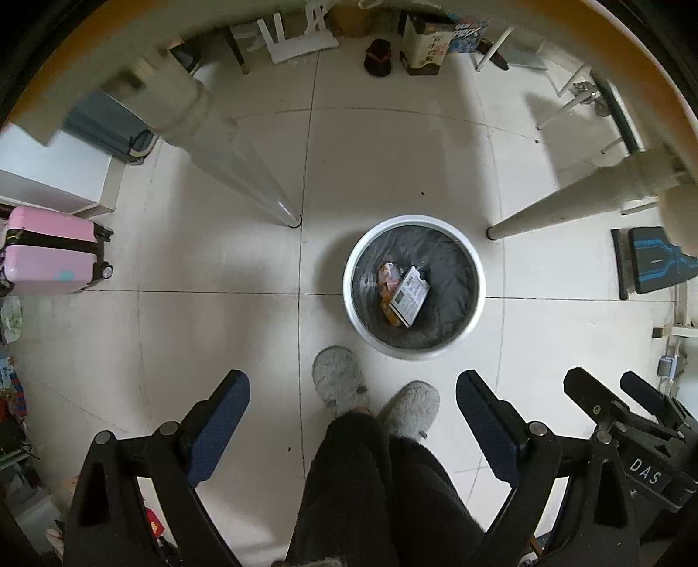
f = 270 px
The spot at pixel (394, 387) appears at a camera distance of 63.1 centimeters.
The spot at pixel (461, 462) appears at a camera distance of 62.4 centimeters.
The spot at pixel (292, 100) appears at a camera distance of 63.3 centimeters.
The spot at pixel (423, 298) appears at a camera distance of 54.1 centimeters.
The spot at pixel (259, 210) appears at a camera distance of 63.8 centimeters.
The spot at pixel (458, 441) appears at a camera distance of 62.9 centimeters.
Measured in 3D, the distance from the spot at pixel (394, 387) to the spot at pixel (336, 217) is 44.7 centimeters.
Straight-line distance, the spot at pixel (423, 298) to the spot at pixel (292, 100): 67.5 centimeters.
